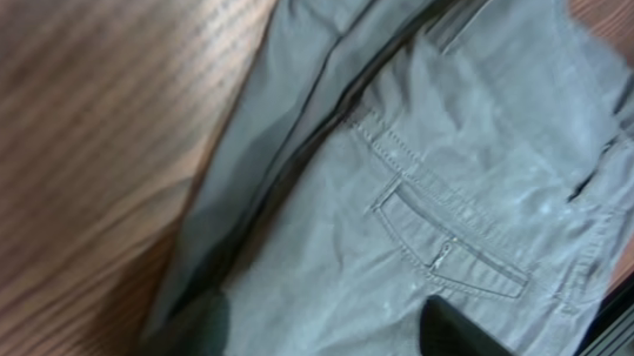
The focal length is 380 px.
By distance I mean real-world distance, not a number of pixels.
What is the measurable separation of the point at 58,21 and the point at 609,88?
0.296 m

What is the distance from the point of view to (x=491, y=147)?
0.685 ft

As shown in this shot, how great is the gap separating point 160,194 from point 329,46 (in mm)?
97

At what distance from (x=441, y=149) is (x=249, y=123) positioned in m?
0.099

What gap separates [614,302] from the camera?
367mm

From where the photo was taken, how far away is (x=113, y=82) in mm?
141

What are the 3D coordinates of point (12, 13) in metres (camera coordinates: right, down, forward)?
(-0.098, -0.053, 0.123)

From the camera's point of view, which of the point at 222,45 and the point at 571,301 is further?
the point at 571,301

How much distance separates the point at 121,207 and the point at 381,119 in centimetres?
11.9

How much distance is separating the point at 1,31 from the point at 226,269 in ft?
0.407

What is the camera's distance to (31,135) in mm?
138

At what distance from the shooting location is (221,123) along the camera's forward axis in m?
0.162

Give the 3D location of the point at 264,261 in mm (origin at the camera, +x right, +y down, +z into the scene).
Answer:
(-24, 38, 176)

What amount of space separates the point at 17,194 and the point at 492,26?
0.211 meters

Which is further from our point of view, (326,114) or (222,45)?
(326,114)

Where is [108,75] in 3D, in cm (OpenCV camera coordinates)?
(-7.6, -3.7, 14.0)

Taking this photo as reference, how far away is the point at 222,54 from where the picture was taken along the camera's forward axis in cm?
15.1

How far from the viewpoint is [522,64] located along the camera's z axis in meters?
0.191

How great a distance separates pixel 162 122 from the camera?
0.153 metres

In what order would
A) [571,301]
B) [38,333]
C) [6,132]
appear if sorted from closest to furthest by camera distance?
[6,132], [38,333], [571,301]

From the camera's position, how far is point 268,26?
6.04 inches

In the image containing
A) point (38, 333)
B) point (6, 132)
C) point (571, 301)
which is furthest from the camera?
point (571, 301)

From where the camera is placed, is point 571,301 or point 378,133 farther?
point 571,301
